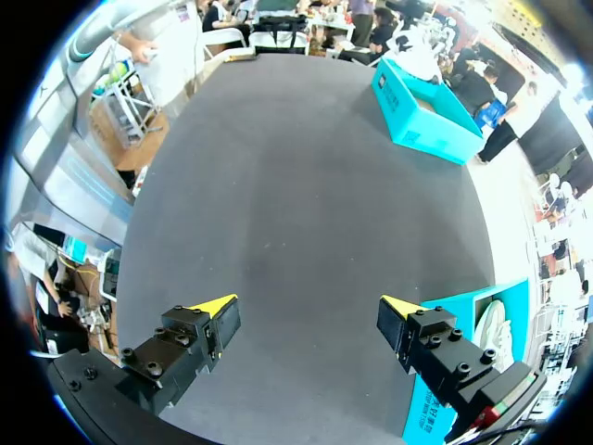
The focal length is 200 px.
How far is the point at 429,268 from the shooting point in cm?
35.5

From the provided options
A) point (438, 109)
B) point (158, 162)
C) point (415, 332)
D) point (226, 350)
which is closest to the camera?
point (415, 332)

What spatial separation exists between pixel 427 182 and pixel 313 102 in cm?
39.3

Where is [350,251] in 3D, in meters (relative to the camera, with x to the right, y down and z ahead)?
(0.075, 0.043, 0.348)

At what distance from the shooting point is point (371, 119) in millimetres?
495

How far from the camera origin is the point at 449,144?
0.42 m

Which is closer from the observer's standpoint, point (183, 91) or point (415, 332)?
point (415, 332)

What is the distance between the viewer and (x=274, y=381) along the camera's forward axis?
252 mm

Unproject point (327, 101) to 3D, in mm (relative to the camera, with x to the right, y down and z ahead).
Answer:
(54, -383, 502)

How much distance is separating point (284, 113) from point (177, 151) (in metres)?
0.30

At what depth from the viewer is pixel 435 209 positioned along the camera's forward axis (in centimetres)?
41.0

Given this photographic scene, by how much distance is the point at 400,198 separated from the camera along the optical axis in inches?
15.92

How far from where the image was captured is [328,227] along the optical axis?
1.179 feet

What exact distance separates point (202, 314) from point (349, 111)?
1.946 ft

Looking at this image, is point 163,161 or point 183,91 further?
point 183,91

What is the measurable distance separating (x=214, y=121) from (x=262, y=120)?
0.454 feet

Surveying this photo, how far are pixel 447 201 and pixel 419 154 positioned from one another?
157mm

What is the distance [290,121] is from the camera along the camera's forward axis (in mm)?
448

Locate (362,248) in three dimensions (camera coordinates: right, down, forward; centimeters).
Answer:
(9.9, 3.9, 35.3)

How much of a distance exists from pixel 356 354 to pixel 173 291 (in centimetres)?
34.7

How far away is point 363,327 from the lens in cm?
30.2

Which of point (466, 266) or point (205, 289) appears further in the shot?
point (466, 266)

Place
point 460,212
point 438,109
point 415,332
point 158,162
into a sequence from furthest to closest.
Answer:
point 438,109 > point 460,212 > point 158,162 > point 415,332
